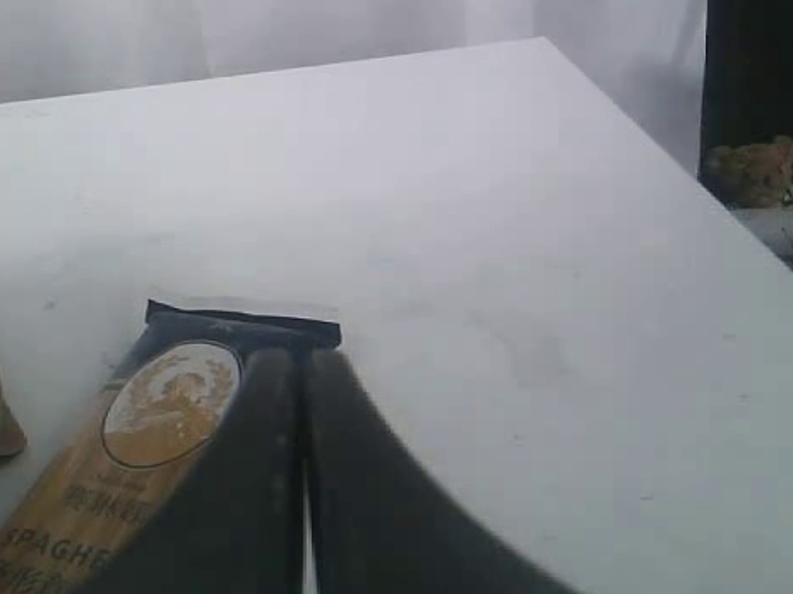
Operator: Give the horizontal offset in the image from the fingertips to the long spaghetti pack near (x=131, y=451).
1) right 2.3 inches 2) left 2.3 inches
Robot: 2
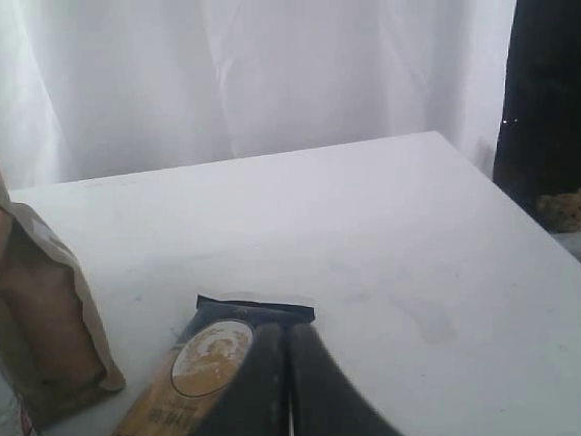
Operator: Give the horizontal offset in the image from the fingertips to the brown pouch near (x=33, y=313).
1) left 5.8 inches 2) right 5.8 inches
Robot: 1
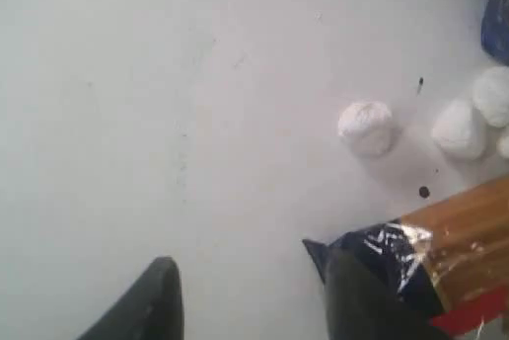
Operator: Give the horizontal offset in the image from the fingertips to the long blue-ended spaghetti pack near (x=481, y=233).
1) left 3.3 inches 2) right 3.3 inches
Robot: 2
